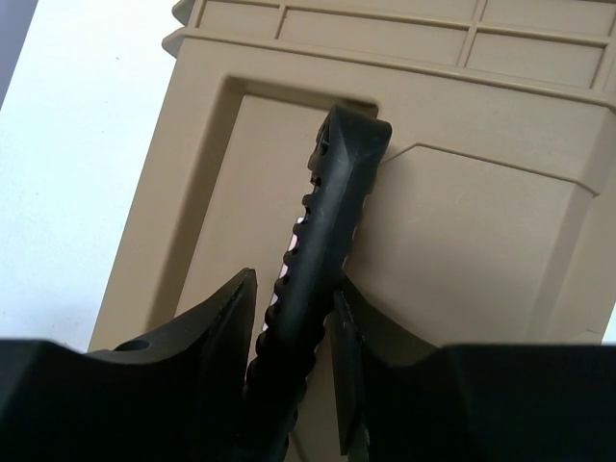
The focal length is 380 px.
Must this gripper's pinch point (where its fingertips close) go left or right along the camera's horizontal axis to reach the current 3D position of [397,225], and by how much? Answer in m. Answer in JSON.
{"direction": "right", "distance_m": 0.042}

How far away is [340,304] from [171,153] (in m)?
0.127

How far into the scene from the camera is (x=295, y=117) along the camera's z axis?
186 mm

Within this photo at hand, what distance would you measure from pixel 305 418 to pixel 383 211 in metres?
0.092

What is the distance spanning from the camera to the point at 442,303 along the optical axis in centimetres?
14.4

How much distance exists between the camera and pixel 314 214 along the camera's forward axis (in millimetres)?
114

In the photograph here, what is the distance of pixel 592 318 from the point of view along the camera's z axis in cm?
15.5

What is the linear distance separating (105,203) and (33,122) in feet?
0.576

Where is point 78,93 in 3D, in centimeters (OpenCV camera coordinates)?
(-30.3, -18.8, 49.1)

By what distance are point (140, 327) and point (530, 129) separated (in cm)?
19.4

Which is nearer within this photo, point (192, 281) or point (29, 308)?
point (192, 281)

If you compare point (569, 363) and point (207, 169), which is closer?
point (569, 363)

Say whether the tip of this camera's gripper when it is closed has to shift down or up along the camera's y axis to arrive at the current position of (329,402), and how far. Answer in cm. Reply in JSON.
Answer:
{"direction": "down", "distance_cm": 5.2}

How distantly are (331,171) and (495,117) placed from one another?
0.247ft

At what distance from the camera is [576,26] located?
13.6 centimetres

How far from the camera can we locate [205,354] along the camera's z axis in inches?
2.80

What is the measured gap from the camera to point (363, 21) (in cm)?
16.1

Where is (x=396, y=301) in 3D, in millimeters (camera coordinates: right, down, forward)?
(35, 26, 149)

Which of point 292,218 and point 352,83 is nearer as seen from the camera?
point 352,83

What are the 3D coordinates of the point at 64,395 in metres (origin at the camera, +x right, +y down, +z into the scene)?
(-0.024, 0.015, 0.036)

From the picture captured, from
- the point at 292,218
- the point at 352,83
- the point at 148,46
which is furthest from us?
the point at 148,46

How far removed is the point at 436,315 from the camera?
14.5cm

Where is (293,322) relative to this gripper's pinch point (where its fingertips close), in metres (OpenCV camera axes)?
(0.002, 0.010, -0.035)

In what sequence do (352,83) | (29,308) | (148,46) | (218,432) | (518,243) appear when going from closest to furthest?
1. (218,432)
2. (518,243)
3. (352,83)
4. (148,46)
5. (29,308)

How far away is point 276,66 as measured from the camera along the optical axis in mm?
174

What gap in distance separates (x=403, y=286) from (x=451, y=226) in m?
0.030

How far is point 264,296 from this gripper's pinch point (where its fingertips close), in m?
0.040
